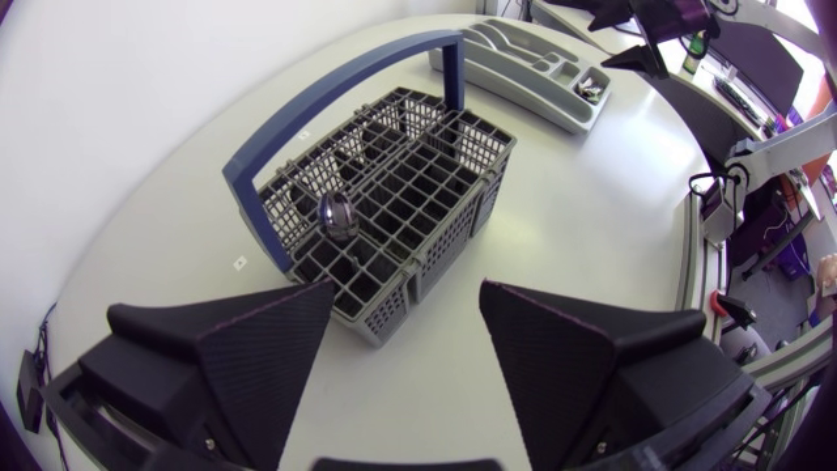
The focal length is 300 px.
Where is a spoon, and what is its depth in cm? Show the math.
Pixel: (338, 213)
Edge pixels: (320, 221), (355, 210)
Size in pixels = √((355 − 320)² + (221 − 210)²) = 37 px
Physical size ≈ 2.6 cm
Depth = focal length × physical size / size in pixels = 300 × 2.6 / 37 = 21.1 cm
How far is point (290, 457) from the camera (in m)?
0.203
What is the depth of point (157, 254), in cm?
33.9
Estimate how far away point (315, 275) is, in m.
0.198
